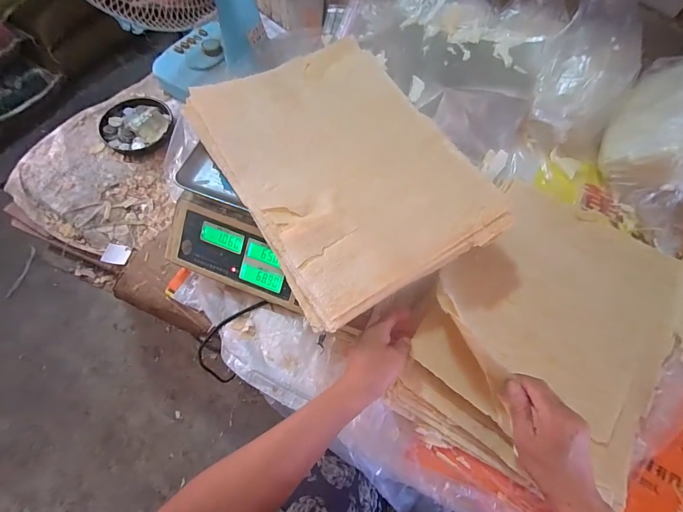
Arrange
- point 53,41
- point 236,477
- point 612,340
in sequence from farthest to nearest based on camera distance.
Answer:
point 53,41
point 612,340
point 236,477

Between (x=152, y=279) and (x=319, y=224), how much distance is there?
31.6cm

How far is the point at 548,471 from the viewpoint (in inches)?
13.04

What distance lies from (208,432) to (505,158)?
3.007 feet

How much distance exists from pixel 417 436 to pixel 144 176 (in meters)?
0.638

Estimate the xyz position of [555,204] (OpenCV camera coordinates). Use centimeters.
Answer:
(35.8, -8.7, 58.6)

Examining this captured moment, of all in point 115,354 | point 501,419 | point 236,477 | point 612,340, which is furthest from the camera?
point 115,354

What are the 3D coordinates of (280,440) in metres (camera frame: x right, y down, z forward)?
(-0.059, 0.179, 0.341)

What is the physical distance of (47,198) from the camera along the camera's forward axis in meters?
0.635

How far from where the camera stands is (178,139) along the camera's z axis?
0.623m

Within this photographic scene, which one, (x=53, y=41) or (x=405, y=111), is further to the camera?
(x=53, y=41)

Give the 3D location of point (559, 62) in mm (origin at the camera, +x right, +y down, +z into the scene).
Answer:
(380, -338, 612)

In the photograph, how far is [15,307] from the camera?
0.991 meters

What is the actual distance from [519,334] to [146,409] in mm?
882

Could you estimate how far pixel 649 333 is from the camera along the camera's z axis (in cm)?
49.3

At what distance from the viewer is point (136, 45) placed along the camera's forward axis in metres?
1.435

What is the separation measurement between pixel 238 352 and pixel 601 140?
72.1cm

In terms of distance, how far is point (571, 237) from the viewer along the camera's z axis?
0.563 meters

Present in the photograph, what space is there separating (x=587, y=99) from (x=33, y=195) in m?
0.991

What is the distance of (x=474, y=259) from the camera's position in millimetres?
526

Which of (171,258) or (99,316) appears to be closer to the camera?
(171,258)

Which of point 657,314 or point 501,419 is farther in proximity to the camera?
point 657,314

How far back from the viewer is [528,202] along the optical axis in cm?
58.5
